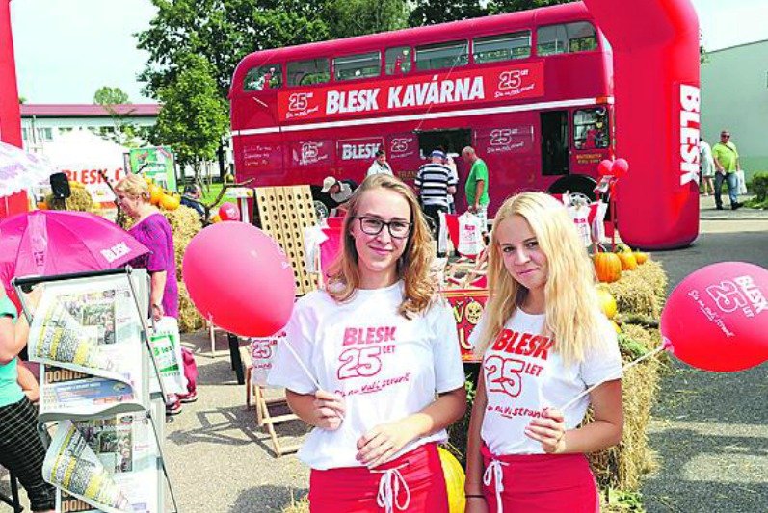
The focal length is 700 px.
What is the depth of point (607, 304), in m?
4.656
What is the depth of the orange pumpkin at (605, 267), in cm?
613.7
